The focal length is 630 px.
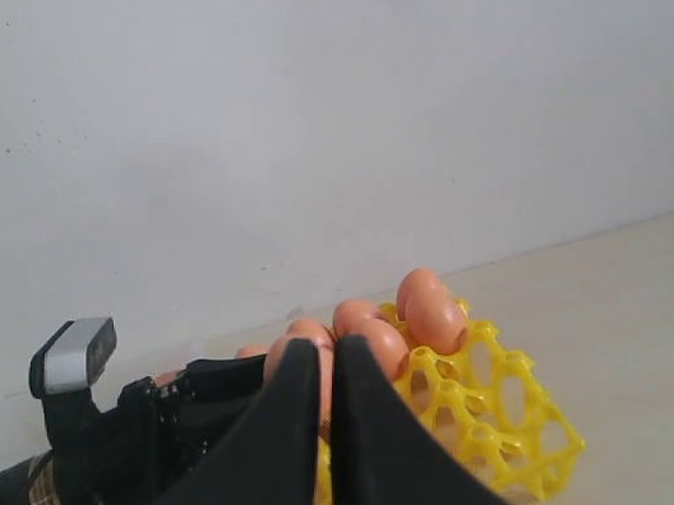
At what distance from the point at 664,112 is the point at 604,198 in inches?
3.62

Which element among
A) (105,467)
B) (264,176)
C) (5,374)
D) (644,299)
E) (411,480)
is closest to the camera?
(411,480)

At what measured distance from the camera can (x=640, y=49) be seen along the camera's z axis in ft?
1.755

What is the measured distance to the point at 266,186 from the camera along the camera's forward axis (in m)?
0.623

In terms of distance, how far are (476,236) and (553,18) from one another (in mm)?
215

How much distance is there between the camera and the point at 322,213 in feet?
2.080

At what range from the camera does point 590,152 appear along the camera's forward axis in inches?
22.96

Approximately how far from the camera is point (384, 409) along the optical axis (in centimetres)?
9.0

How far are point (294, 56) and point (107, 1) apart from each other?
0.555ft

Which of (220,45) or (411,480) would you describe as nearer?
(411,480)

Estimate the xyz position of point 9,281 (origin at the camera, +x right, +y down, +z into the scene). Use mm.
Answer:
(-362, 31, 701)

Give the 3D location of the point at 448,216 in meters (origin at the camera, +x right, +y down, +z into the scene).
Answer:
(0.111, -0.036, 0.625)

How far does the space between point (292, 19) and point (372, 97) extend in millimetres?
98

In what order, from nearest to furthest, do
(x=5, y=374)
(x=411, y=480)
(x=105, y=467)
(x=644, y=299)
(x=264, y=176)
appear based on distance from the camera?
(x=411, y=480) → (x=105, y=467) → (x=644, y=299) → (x=264, y=176) → (x=5, y=374)

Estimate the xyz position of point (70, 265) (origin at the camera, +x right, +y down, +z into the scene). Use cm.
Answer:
(-28.7, 1.4, 68.2)

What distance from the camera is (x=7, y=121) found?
0.605 m

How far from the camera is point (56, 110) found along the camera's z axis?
595 mm

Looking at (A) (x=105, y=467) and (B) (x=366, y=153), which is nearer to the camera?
(A) (x=105, y=467)

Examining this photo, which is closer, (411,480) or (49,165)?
(411,480)

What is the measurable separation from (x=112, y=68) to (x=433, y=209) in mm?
332

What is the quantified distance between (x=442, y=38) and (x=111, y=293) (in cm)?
44.0

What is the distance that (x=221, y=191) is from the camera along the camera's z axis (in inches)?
24.70

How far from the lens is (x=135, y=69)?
0.569m
